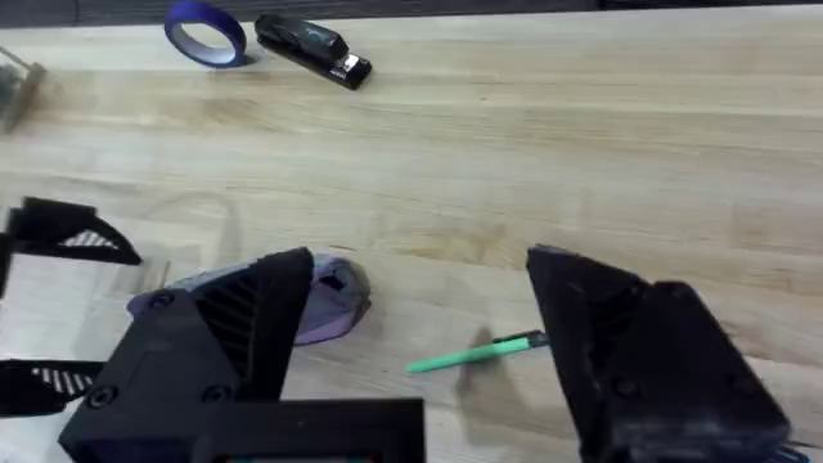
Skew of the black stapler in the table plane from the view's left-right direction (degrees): 33°
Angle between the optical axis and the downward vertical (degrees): 26°
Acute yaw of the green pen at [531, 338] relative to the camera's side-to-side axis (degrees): 10°
